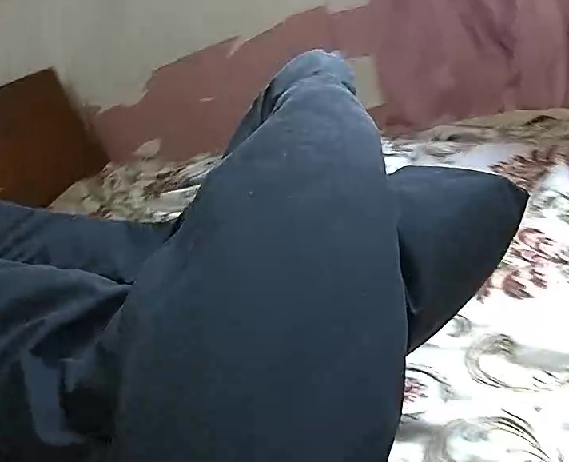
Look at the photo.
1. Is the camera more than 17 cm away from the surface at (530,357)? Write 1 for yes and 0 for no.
1
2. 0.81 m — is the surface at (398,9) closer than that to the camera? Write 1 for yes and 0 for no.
0
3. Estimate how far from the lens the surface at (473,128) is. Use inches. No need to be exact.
Roughly 39 in.
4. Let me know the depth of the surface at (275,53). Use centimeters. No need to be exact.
Roughly 130 cm.
